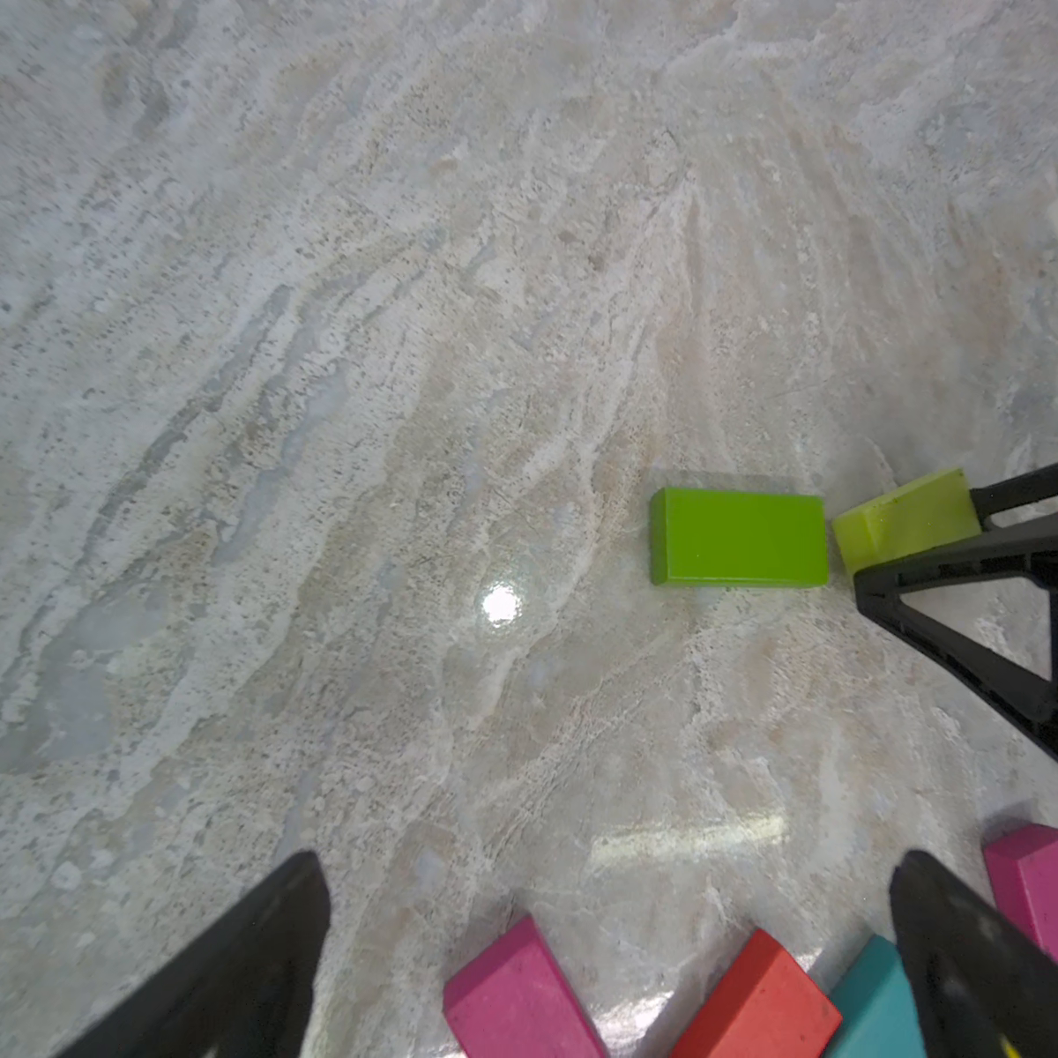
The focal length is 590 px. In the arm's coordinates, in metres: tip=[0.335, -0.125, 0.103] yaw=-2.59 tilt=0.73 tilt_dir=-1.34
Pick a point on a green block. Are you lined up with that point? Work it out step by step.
Green block: at (738, 535)
Spot straight below the gripper: (533, 780)
Offset right in the picture ≈ 0.064 m
Offset up in the picture ≈ 0.071 m
Picture right, in the arm's axes = (cos(yaw), sin(yaw)) = (cos(-2.59), sin(-2.59)) = (-0.852, -0.524)
Picture up, in the arm's axes = (-sin(yaw), cos(yaw)) = (0.524, -0.852)
Move = offset right * picture right + offset up * picture up = 0.064 * (-0.852, -0.524) + 0.071 * (0.524, -0.852) = (-0.017, -0.094) m
Target = tip + move = (0.335, -0.125) + (-0.017, -0.094) = (0.318, -0.219) m
Length of the move = sqrt((-0.017)^2 + (-0.094)^2) = 0.096 m
Lined up (within 0.02 m)? 0.096 >= 0.02, so no
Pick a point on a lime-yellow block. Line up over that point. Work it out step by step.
Lime-yellow block: at (905, 522)
Spot straight below the gripper: (533, 780)
Offset right in the picture ≈ 0.127 m
Offset up in the picture ≈ 0.079 m
Picture right, in the arm's axes = (cos(yaw), sin(yaw)) = (cos(-2.59), sin(-2.59)) = (-0.852, -0.524)
Picture up, in the arm's axes = (-sin(yaw), cos(yaw)) = (0.524, -0.852)
Move = offset right * picture right + offset up * picture up = 0.127 * (-0.852, -0.524) + 0.079 * (0.524, -0.852) = (-0.067, -0.134) m
Target = tip + move = (0.335, -0.125) + (-0.067, -0.134) = (0.268, -0.259) m
Length of the move = sqrt((-0.067)^2 + (-0.134)^2) = 0.150 m
Lined up to begin with (within 0.02 m)? 0.150 >= 0.02, so no
